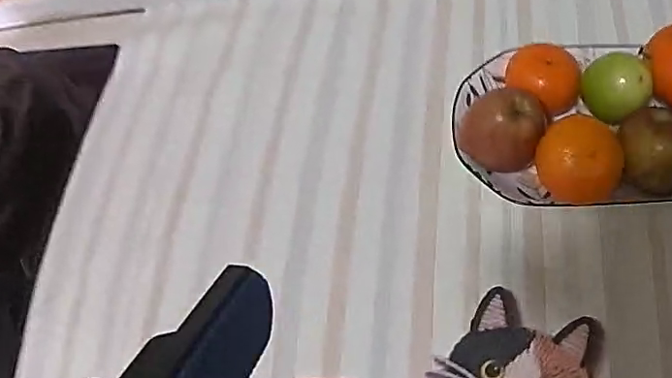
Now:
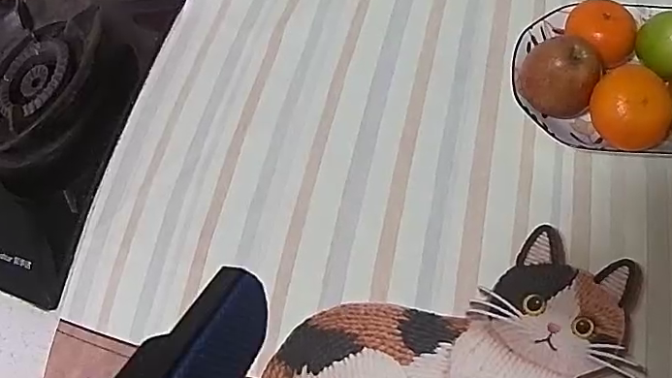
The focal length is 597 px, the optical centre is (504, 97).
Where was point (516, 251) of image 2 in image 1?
[469, 317]
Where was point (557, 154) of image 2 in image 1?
[504, 211]
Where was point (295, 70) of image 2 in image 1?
[229, 134]
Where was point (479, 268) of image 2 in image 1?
[432, 338]
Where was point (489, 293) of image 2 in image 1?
[444, 362]
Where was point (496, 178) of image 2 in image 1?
[442, 241]
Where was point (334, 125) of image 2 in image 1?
[272, 192]
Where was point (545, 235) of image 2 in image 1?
[498, 297]
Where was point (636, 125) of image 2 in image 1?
[585, 179]
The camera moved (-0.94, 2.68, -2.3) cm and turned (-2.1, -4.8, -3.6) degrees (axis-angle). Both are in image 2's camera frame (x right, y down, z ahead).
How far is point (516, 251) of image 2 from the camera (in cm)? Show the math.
Match in image 1: (469, 317)
Lens distortion: too large to triangulate
Depth ≈ 44.1 cm
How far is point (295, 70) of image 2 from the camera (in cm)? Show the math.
Match in image 1: (229, 134)
Lens distortion: too large to triangulate
Depth ≈ 55.3 cm
